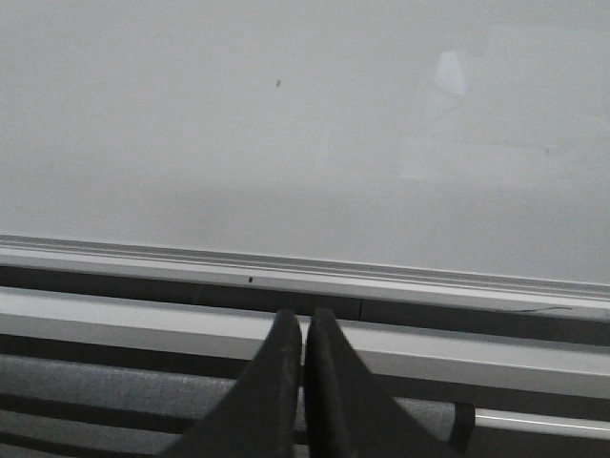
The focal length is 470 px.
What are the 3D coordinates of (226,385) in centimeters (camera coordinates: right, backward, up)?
(-4.3, -25.7, -9.5)

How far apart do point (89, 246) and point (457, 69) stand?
8.19 inches

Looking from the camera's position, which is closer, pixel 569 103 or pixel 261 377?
pixel 261 377

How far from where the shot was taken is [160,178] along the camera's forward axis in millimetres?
246

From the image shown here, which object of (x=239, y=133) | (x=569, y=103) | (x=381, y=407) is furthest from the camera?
(x=239, y=133)

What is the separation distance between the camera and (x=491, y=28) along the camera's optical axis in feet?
0.59

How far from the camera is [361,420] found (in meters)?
0.07

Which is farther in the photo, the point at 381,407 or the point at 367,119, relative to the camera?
the point at 367,119

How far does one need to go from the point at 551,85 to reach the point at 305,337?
0.14 m

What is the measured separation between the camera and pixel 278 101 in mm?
211

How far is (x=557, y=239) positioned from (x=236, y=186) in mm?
158

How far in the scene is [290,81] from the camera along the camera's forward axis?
0.20 meters

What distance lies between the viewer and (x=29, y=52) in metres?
0.22

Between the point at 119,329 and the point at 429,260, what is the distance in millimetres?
163

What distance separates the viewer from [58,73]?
223mm

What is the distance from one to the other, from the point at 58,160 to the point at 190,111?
0.274 ft

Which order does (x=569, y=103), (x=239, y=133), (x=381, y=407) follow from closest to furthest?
1. (x=381, y=407)
2. (x=569, y=103)
3. (x=239, y=133)

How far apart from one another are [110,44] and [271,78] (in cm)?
7.5

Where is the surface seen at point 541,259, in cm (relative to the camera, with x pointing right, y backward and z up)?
(11.6, -23.4, -2.4)

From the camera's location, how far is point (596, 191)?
20.7cm

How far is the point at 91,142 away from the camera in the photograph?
240 millimetres

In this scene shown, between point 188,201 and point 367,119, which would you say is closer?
point 367,119

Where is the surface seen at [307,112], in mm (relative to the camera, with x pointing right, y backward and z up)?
(1, -211, 44)
